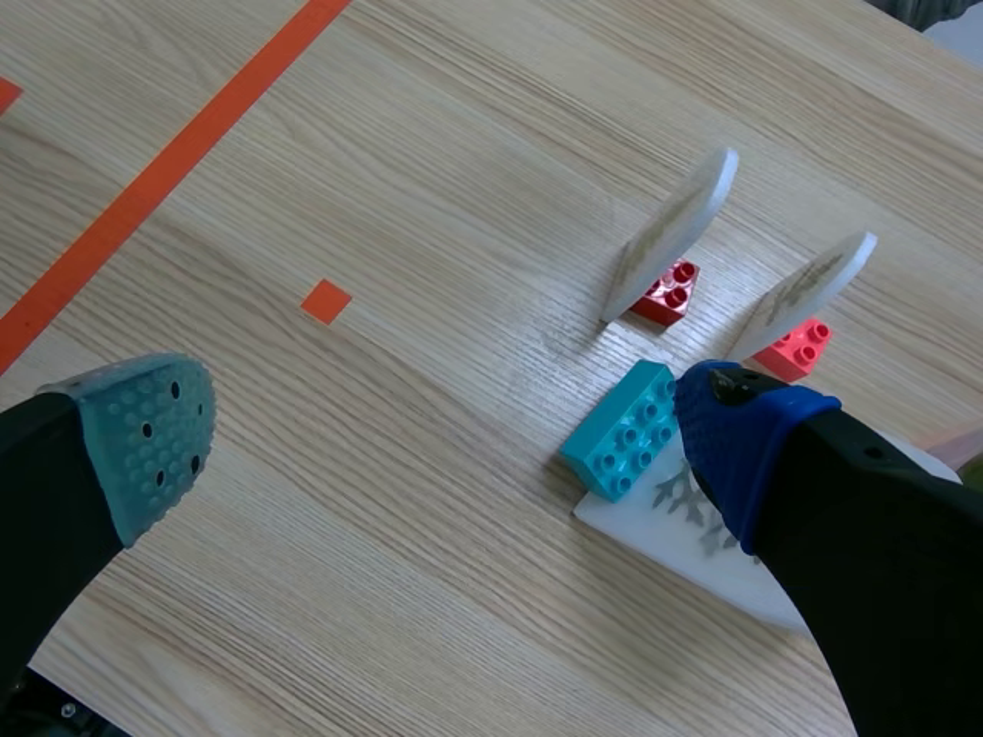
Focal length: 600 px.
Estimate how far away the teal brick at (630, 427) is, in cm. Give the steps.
True size ≈ 6.8 cm
Edge pixels: (582, 483), (673, 377)
Apparent size = √((673 − 582)² + (483 − 377)²) = 140 px
Distance from the camera = focal length × true size ÷ apparent size = 600 × 6.8 ÷ 140 = 29.1 cm
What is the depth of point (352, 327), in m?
0.318
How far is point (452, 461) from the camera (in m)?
0.306
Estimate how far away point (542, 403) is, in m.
0.320
